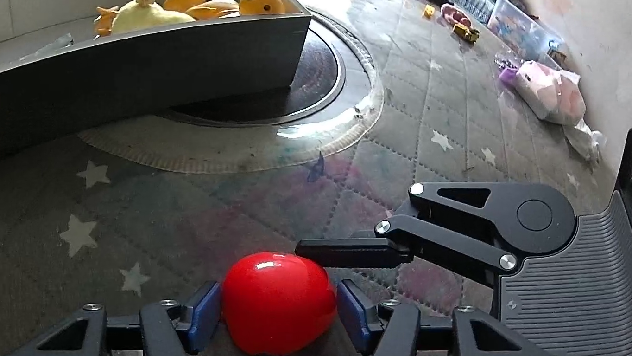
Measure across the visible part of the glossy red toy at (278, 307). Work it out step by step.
Physical size ≈ 4.8 cm
Opposite edges: (277, 252), (279, 355)
Size in pixels = √((279 - 277)² + (355 - 252)²) = 103 px
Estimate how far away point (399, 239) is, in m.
0.16
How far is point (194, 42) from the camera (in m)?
0.20
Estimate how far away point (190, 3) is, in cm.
26.4
